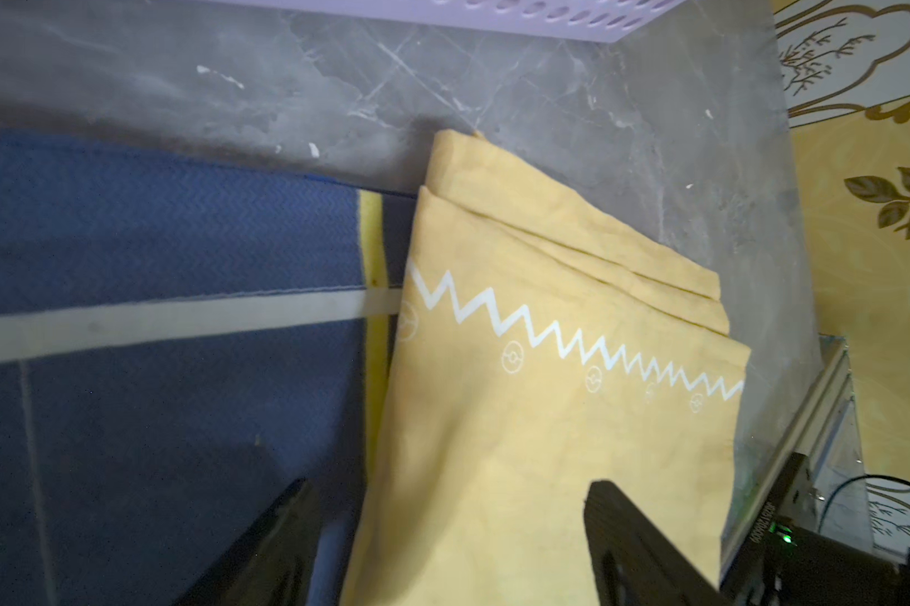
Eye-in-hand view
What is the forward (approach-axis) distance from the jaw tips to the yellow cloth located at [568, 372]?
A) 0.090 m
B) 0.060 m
B) 0.060 m
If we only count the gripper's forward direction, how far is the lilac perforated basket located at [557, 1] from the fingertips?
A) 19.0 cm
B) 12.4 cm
B) 12.4 cm
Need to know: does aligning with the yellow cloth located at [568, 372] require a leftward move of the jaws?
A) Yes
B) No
B) No
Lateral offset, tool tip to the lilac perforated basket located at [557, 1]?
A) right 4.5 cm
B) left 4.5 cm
A) right 4.5 cm
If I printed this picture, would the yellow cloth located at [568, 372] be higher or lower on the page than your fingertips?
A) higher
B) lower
A) higher
